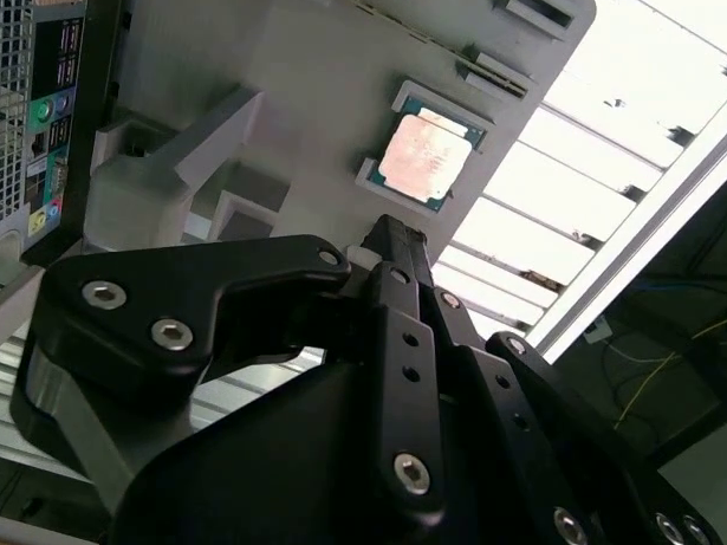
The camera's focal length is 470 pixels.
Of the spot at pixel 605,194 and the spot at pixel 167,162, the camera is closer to the spot at pixel 167,162.
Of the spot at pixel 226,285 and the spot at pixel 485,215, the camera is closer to the spot at pixel 226,285.
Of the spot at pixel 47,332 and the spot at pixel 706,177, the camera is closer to the spot at pixel 47,332.
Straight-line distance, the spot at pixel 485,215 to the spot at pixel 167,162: 20.4 cm.
